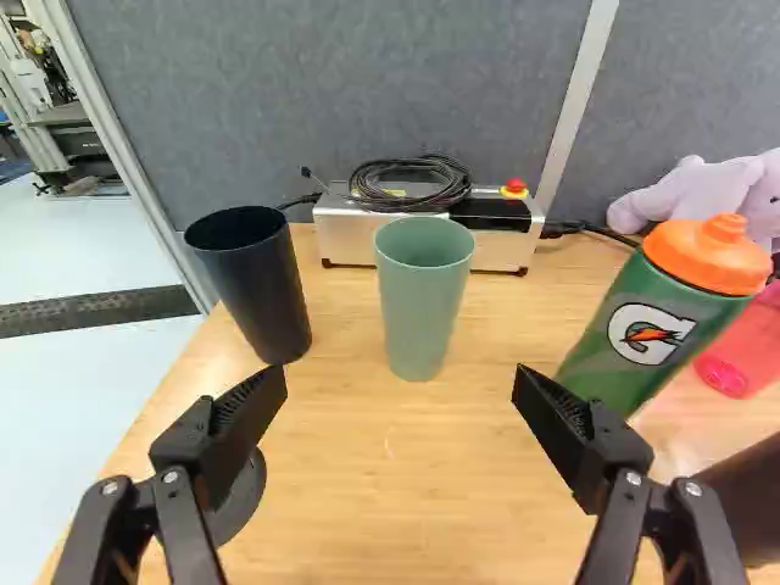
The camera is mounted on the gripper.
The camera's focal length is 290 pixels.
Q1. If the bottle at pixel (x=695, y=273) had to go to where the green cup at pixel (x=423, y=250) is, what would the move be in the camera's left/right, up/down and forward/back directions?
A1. 15.9cm to the left, 3.8cm up and 13.1cm forward

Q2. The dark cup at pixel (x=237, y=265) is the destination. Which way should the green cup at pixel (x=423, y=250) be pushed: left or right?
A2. left

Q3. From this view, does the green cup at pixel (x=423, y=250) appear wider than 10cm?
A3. no

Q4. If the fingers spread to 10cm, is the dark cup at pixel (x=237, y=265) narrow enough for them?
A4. yes

